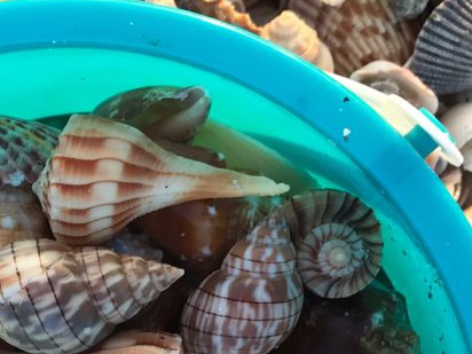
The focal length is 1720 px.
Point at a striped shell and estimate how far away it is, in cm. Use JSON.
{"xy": [125, 180], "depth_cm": 40.1}
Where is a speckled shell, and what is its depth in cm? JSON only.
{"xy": [55, 295], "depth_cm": 39.9}
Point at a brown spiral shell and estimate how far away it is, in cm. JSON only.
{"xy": [244, 306], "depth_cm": 40.3}
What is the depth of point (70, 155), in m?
0.400
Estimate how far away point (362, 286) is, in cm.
41.2
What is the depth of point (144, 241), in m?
0.425
